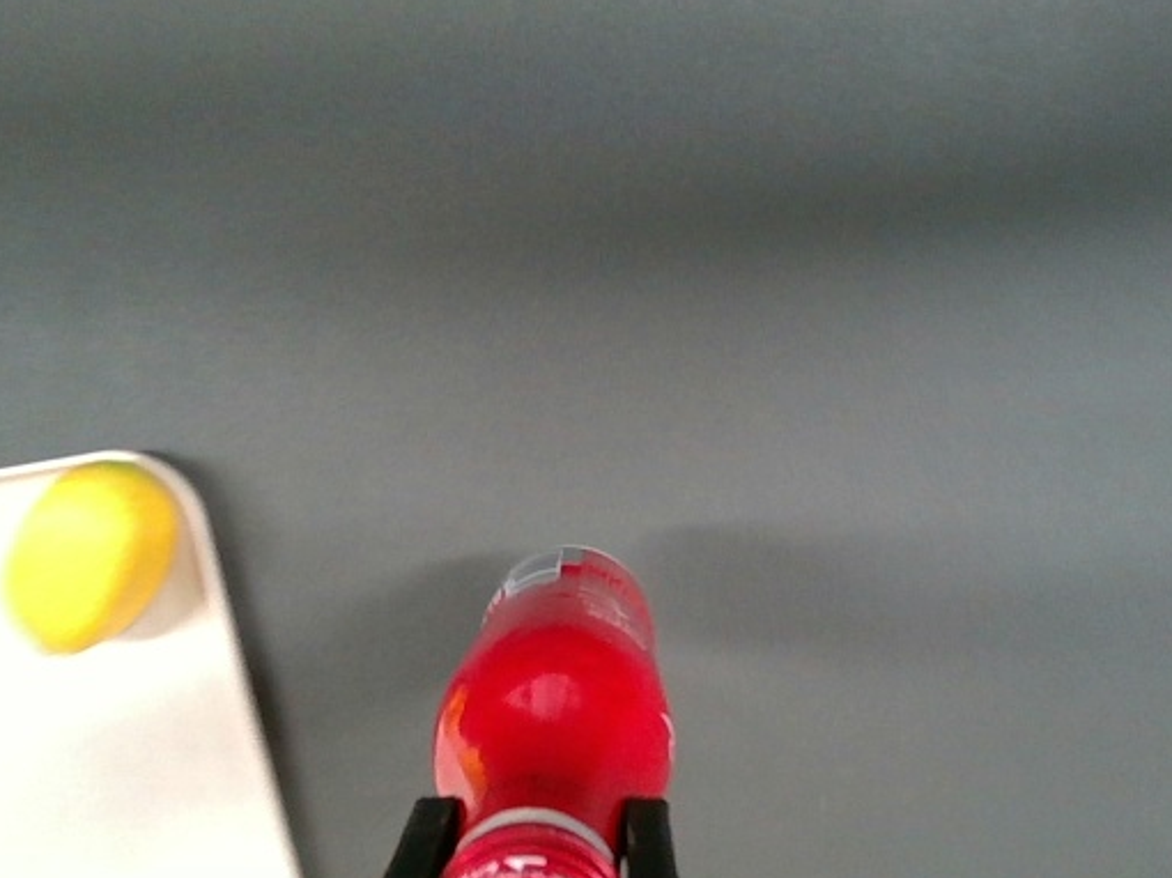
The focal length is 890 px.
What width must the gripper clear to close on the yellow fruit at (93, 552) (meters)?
0.073 meters
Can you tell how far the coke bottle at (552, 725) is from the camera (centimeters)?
15.6 centimeters
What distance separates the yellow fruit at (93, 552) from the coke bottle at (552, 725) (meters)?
0.245 meters
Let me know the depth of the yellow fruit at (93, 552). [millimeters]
324 millimeters
